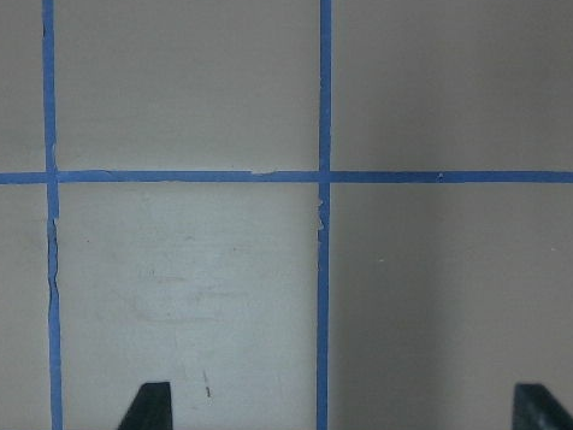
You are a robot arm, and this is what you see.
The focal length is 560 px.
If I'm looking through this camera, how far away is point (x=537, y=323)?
About 50.0 cm.

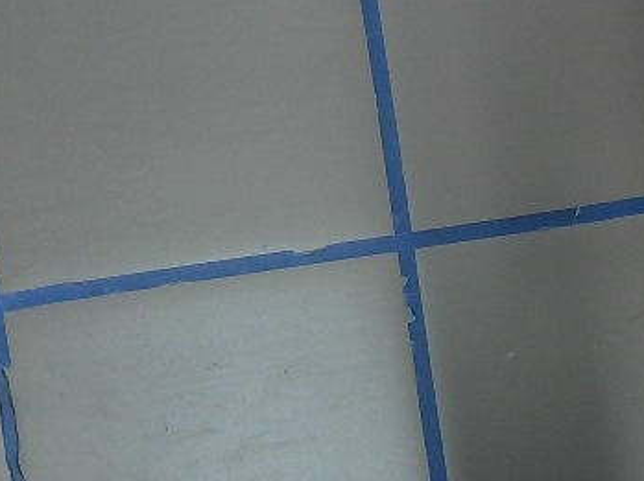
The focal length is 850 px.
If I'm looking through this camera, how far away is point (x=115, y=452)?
About 51.2 cm.

